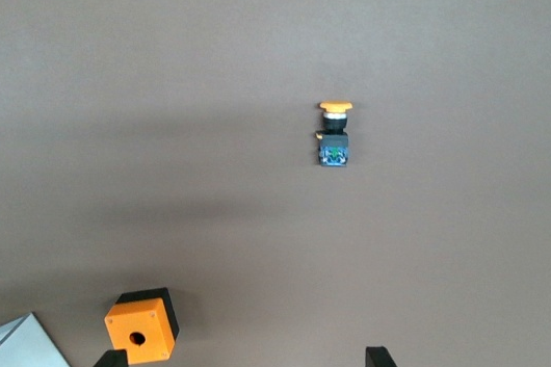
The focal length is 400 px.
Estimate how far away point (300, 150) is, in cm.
51.8
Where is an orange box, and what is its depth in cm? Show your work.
Pixel: (142, 326)
Edges: (137, 292), (146, 361)
Apparent size = √((146 − 137)² + (361 − 292)²) = 70 px
True size ≈ 9.5 cm
Distance from the camera = focal length × true size ÷ apparent size = 400 × 9.5 ÷ 70 = 54.3 cm
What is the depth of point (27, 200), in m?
0.542
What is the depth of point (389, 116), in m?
0.503
